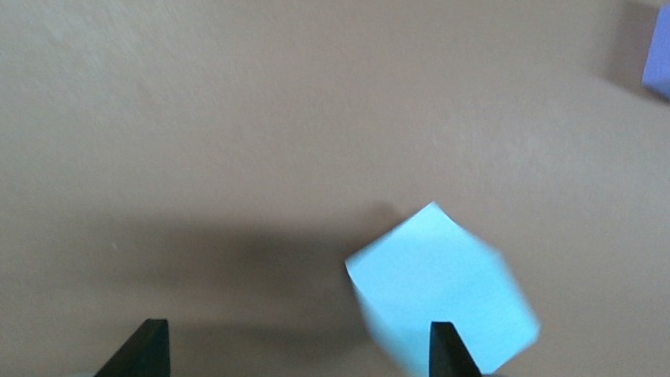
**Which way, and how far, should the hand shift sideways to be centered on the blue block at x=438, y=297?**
6.6 cm to the right to line up with the blue block at x=438, y=297.

